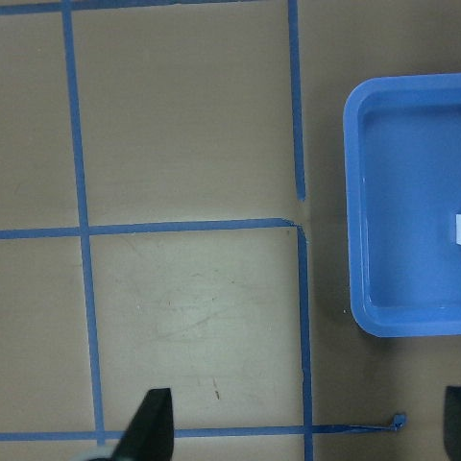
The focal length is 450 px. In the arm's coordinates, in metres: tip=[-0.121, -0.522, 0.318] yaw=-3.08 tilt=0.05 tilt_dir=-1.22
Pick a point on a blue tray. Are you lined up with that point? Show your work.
Blue tray: at (443, 146)
Going straight down, the gripper lands at: (294, 264)
Error right in the image ~ 0.162 m
Error up in the image ~ 0.125 m
Image right, in the arm's axes = (cos(yaw), sin(yaw)) = (cos(-3.08), sin(-3.08)) = (-0.998, -0.062)
Image up, in the arm's axes = (-sin(yaw), cos(yaw)) = (0.062, -0.998)
Move = error right * image right + error up * image up = 0.162 * (-0.998, -0.062) + 0.125 * (0.062, -0.998) = (-0.154, -0.135) m
Target = tip + move = (-0.121, -0.522) + (-0.154, -0.135) = (-0.275, -0.657) m
Length of the move = sqrt((-0.154)**2 + (-0.135)**2) = 0.205 m
Lined up (within 0.02 m)? 0.205 >= 0.02, so no
